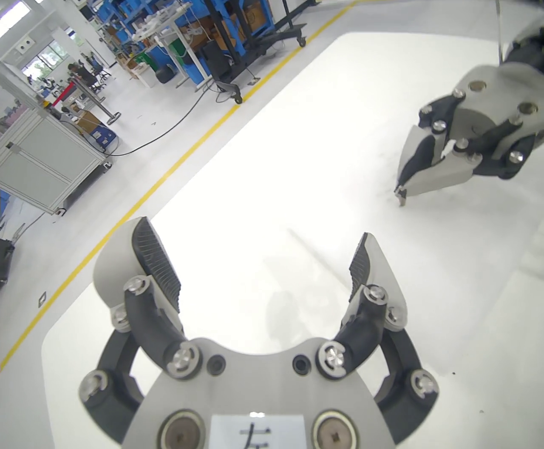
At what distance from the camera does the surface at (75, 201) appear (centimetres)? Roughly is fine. 235 centimetres, roughly.
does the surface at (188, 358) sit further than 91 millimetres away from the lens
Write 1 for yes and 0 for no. 0
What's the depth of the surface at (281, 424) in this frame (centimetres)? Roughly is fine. That's 5 centimetres.
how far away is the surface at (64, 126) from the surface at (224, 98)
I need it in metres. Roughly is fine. Approximately 1.73 metres.
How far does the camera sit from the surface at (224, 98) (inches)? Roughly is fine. I'd say 83 inches.
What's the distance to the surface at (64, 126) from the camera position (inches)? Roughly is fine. Estimated at 79 inches.
